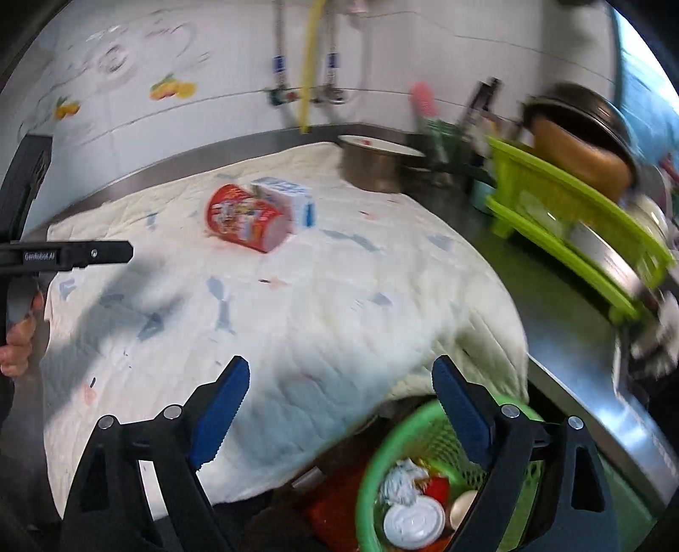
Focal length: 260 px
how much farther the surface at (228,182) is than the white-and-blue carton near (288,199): 166 mm
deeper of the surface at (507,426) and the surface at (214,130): the surface at (214,130)
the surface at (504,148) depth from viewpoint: 327 mm
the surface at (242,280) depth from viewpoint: 305 mm
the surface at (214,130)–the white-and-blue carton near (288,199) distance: 318 mm
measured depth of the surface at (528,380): 247 mm
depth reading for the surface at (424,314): 271 mm
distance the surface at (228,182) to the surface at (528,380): 649 mm
